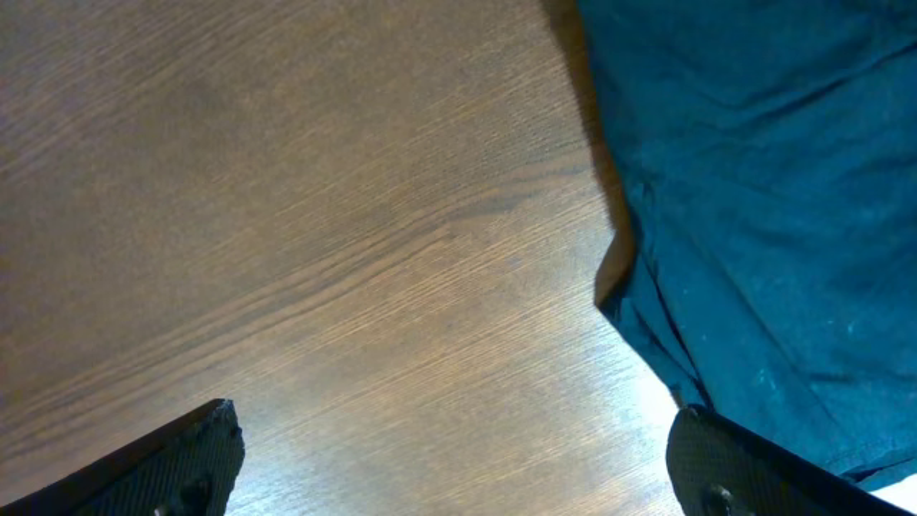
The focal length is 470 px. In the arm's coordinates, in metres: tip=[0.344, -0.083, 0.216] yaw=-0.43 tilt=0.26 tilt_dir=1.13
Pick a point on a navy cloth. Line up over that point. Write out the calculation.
Navy cloth: at (755, 91)
Where the gripper would land: (455, 251)
Offset right in the image ~ 0.172 m
Offset up in the image ~ 0.100 m
Image right, in the arm's axes = (cos(yaw), sin(yaw)) = (cos(-0.43), sin(-0.43)) = (0.909, -0.417)
Image up, in the arm's axes = (-sin(yaw), cos(yaw)) = (0.417, 0.909)
Move = offset right * image right + offset up * image up = 0.172 * (0.909, -0.417) + 0.100 * (0.417, 0.909) = (0.198, 0.019) m
New position = tip + move = (0.344, -0.083) + (0.198, 0.019) = (0.542, -0.064) m
Distance to move = sqrt(0.198**2 + 0.019**2) = 0.199 m
Lined up to begin with (within 0.02 m)? 0.199 >= 0.02, so no
